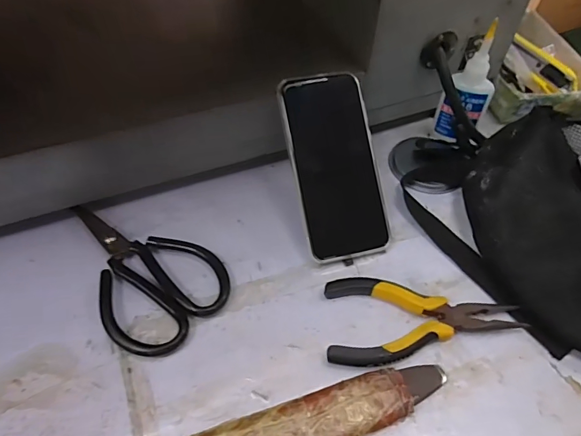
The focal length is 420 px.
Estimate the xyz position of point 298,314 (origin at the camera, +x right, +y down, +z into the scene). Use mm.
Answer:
(7, 79, 348)

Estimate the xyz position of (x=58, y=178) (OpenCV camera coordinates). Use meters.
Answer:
(-0.189, -0.033, 0.351)

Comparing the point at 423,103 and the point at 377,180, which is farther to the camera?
the point at 423,103

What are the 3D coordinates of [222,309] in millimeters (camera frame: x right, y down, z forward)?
(-56, 76, 351)

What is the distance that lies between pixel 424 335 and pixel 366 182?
14.0 centimetres

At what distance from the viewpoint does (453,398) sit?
0.307m

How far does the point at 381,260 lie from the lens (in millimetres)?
382

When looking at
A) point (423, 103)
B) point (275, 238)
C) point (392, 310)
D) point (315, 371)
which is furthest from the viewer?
point (423, 103)

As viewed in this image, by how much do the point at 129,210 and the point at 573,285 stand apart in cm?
39.6

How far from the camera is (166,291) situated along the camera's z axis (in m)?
0.352

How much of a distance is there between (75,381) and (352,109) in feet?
1.025

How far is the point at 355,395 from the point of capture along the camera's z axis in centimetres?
29.3

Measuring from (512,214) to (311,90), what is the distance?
203mm

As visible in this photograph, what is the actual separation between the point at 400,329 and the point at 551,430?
121 millimetres

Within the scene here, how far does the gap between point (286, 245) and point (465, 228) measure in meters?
0.172

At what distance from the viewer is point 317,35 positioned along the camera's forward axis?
480 mm

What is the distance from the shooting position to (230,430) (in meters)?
0.279

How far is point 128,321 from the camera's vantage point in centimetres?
34.2

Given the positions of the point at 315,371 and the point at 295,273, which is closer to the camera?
the point at 315,371

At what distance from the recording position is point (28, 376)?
317 millimetres

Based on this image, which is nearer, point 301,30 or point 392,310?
point 392,310

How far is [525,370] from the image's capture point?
0.320 m

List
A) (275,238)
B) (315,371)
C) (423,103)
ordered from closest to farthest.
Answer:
(315,371) < (275,238) < (423,103)
